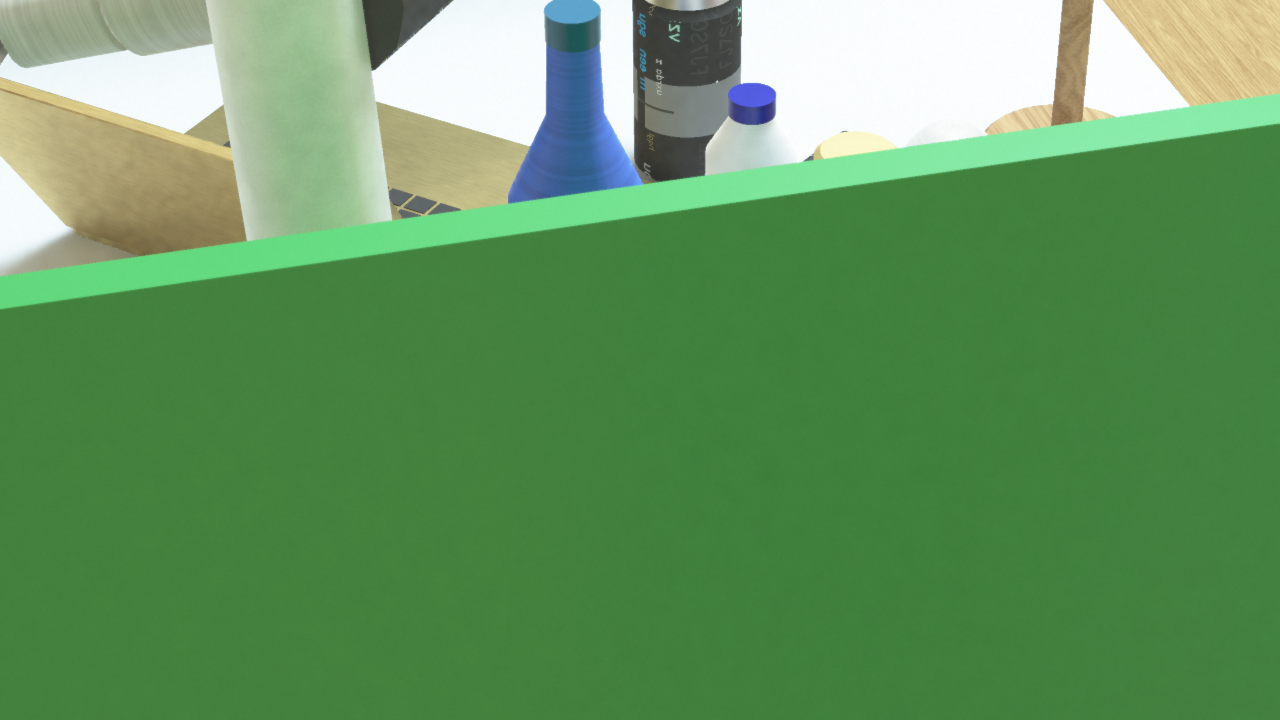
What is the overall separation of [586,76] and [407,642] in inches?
19.07

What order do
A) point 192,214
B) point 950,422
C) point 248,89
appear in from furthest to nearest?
point 192,214, point 248,89, point 950,422

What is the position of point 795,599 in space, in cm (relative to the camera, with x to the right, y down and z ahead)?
(6.1, 9.4, 109.5)

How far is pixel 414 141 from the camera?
190.7 centimetres

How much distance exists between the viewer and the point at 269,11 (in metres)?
1.254

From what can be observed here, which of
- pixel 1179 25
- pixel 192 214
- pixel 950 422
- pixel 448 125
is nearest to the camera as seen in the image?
pixel 950 422

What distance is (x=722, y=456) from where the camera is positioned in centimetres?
104.4

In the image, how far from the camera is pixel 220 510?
100.0 cm

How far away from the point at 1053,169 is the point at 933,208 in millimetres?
46

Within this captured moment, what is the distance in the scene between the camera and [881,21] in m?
2.064

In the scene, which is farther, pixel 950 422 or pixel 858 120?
pixel 858 120

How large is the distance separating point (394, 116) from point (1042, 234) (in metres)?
0.974

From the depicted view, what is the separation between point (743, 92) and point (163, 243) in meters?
0.383

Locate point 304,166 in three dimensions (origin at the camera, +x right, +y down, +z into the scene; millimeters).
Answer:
(-157, -90, 1299)

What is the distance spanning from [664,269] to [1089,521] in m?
0.232

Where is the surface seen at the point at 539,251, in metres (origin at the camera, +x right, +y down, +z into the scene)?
(-0.035, -0.038, 0.971)

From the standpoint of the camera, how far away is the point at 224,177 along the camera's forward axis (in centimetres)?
159.1

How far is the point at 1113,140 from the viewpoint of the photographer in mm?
1011

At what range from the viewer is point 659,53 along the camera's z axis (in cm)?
181.7

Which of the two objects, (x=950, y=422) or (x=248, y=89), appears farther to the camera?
(x=248, y=89)

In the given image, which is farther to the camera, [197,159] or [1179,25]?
[1179,25]

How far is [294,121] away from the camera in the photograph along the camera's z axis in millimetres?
1285

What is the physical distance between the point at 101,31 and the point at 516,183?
0.838 ft
